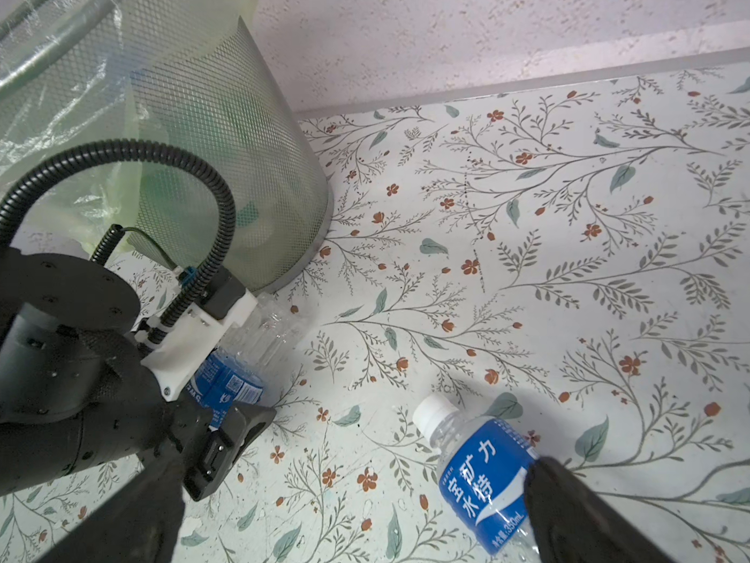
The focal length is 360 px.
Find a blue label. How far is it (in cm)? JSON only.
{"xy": [484, 476], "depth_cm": 21.5}
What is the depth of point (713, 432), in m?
0.232
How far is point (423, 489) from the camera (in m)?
0.281
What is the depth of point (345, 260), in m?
0.422
